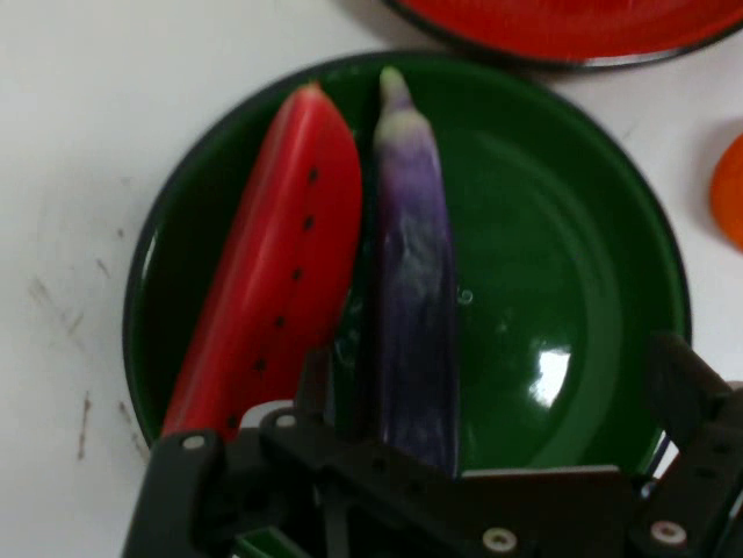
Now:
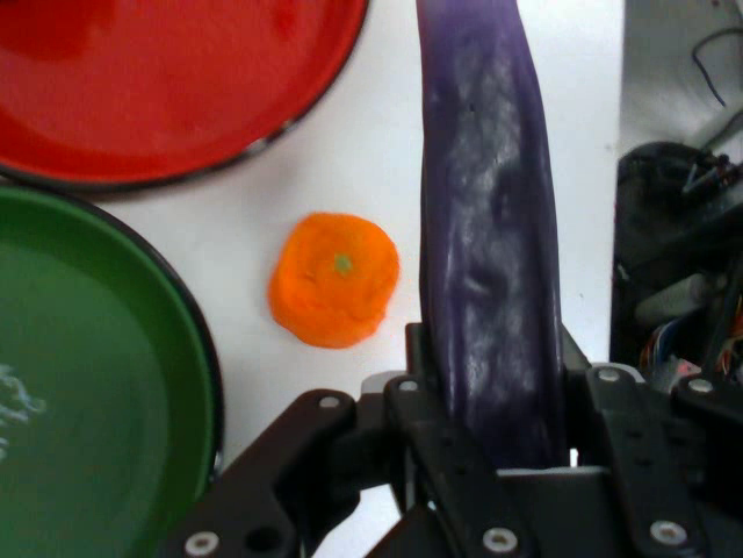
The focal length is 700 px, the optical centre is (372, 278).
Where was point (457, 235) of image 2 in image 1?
out of view
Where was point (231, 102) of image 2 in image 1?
out of view
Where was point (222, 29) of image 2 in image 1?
out of view
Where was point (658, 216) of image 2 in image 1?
out of view
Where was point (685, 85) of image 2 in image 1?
out of view
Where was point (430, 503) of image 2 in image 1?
on the gripper
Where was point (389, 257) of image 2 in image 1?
out of view
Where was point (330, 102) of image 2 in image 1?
out of view
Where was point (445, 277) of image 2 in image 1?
out of view
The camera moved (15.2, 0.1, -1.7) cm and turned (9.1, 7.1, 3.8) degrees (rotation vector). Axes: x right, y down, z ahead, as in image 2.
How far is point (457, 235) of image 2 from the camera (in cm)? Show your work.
Same point in image 1: out of view, so can't triangulate
Estimated depth ≈ 16.5 cm
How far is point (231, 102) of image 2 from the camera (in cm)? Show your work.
Same point in image 1: out of view, so can't triangulate
Estimated depth ≈ 35.4 cm
